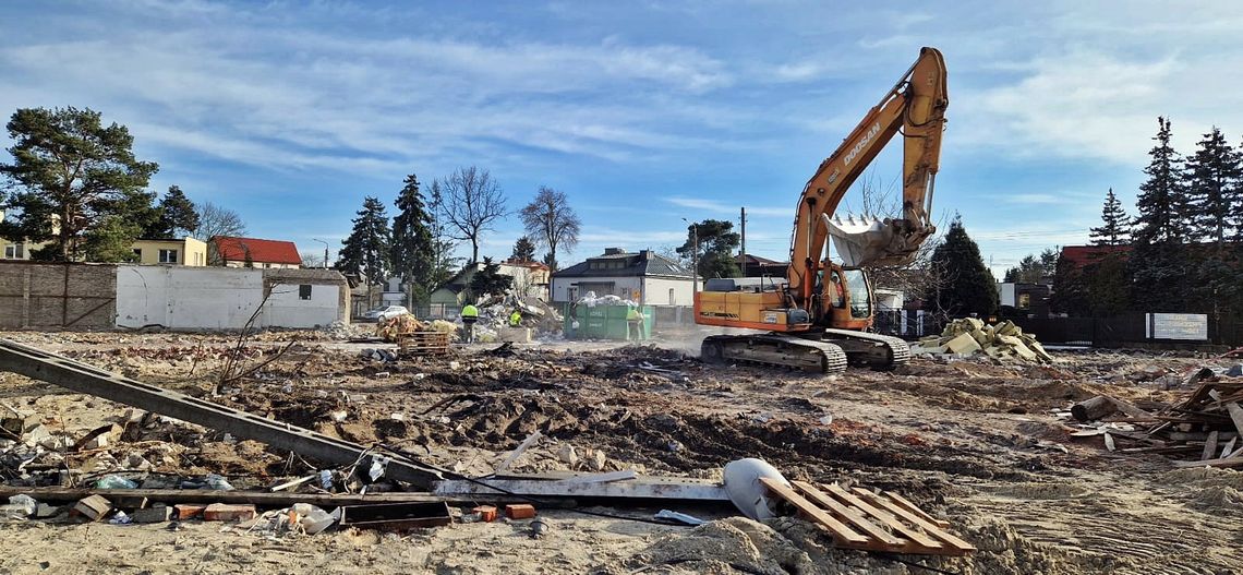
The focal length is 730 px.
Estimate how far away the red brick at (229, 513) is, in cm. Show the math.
Edges: (202, 512), (256, 514)
Physical size ≈ 35.8 cm
Size in the image = √((256 − 202)² + (514 − 512)²) = 54 px
Distance from the camera = focal length × physical size / size in the image = 730 × 35.8 / 54 = 484.0 cm
